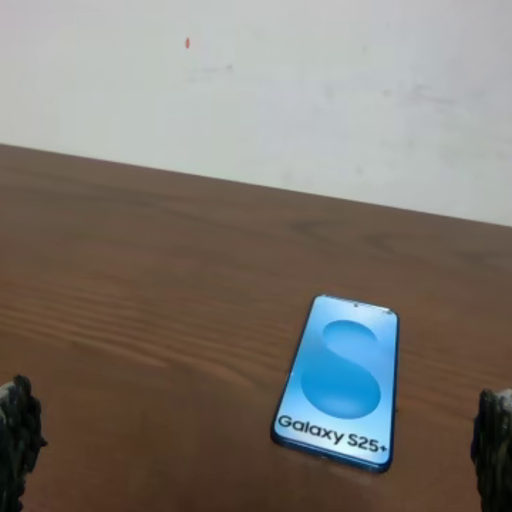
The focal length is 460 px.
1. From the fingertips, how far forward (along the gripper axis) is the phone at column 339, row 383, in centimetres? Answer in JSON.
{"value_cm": 17.9}
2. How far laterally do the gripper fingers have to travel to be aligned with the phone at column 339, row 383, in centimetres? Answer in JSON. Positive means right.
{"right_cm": 5.5}
